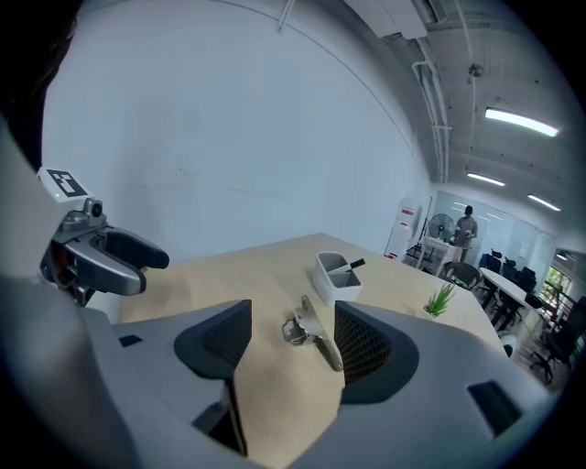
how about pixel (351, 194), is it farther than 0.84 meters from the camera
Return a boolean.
true
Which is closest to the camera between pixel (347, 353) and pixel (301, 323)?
pixel (347, 353)
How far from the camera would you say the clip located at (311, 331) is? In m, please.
about 0.206 meters
